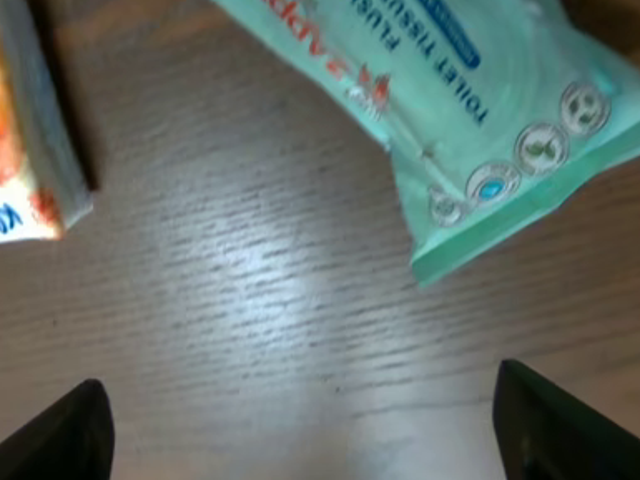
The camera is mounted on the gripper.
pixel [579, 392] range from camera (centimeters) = 22.0
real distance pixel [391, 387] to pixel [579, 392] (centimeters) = 7.3
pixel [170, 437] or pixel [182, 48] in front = pixel [182, 48]
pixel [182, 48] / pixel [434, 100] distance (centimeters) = 8.0
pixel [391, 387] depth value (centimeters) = 22.2
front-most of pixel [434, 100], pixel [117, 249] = pixel [434, 100]
